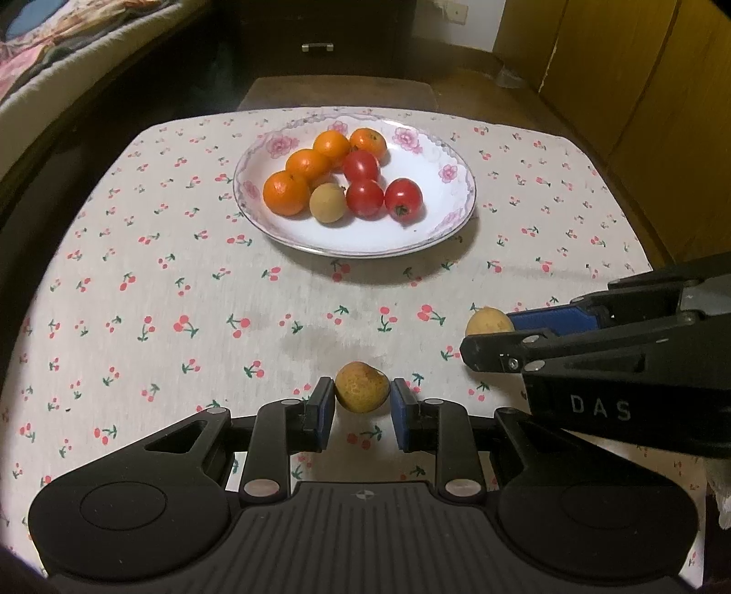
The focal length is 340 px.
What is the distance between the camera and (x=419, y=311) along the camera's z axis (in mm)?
223

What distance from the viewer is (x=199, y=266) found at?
0.23 metres

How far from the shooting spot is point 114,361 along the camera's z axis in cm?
18.1

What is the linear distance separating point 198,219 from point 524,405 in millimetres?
280

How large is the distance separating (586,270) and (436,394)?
18.6 centimetres

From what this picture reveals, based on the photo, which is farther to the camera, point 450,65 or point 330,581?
point 450,65

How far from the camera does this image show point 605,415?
0.07 meters

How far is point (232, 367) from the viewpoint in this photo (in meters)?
0.19

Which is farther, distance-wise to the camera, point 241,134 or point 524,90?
point 524,90

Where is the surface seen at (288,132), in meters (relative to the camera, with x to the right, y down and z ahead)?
(-0.069, -0.160, 0.277)

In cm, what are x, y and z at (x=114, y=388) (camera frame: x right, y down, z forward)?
(-16.1, 5.1, 17.2)

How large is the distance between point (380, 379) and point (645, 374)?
4.45 inches

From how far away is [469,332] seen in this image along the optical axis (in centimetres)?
17.7

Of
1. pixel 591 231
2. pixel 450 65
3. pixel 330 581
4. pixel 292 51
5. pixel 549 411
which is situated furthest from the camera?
pixel 450 65

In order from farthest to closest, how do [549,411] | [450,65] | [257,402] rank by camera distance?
[450,65], [257,402], [549,411]

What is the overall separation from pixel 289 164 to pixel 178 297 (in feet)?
0.43

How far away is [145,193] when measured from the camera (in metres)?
0.27

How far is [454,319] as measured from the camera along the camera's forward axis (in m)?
0.22

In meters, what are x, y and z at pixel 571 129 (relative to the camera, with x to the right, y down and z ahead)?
(0.619, -0.535, 0.783)

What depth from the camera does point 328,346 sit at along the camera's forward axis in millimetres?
205

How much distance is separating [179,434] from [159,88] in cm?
66.6

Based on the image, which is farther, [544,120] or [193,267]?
[544,120]

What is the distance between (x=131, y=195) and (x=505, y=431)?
35.1cm
